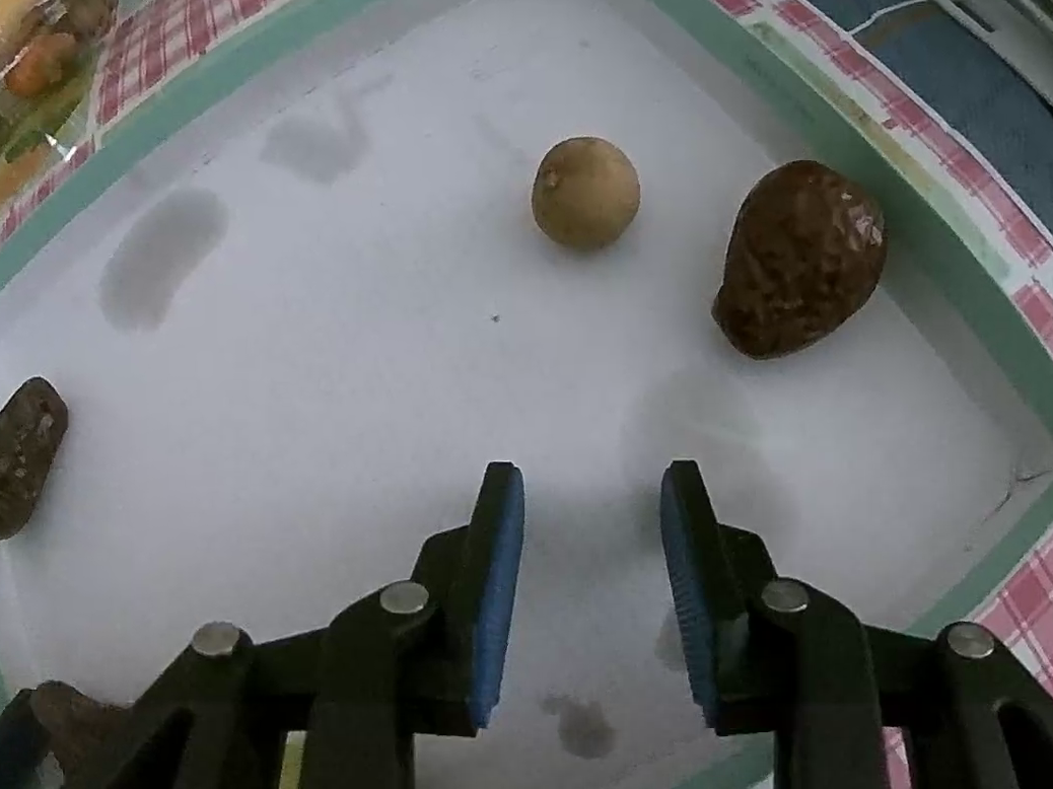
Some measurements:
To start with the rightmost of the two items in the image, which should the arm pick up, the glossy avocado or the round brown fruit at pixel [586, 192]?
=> The glossy avocado
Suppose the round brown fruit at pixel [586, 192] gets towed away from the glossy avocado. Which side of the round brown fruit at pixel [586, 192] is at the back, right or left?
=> Right
